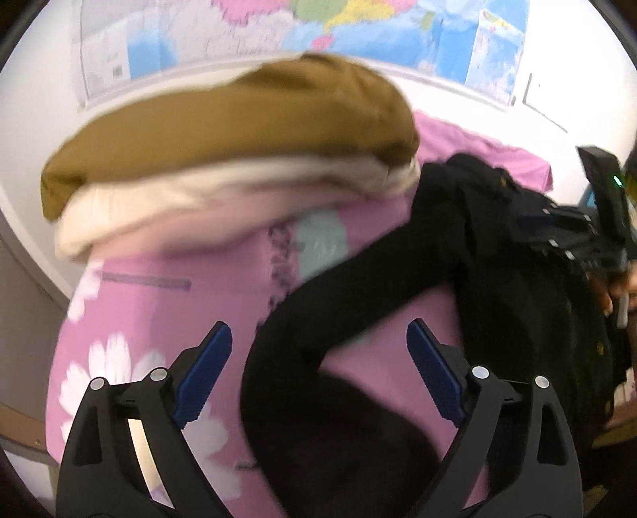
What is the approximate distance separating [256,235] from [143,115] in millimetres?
175

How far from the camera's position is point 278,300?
0.685ft

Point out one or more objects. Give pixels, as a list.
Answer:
- wall map (398,31)

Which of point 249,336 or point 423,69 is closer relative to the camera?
point 249,336

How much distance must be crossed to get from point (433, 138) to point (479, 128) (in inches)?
5.40

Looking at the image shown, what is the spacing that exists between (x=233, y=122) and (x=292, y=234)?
13.0cm

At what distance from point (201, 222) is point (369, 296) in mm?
163

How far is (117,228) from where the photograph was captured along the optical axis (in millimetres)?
188

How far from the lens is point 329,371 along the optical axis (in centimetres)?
17.4

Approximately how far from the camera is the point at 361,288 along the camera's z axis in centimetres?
18.0

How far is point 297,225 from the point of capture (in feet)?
0.860

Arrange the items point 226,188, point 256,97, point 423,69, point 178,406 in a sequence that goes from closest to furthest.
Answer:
point 178,406, point 256,97, point 226,188, point 423,69

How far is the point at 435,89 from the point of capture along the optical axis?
346mm

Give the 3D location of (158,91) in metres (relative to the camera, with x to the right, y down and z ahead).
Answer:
(-0.296, -0.305, 0.304)

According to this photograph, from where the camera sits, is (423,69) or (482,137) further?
(482,137)

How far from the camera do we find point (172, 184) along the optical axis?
0.582ft

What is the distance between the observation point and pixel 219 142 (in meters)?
0.160

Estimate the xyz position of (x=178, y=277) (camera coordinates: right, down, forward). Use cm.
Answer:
(-13.5, 2.0, 21.0)
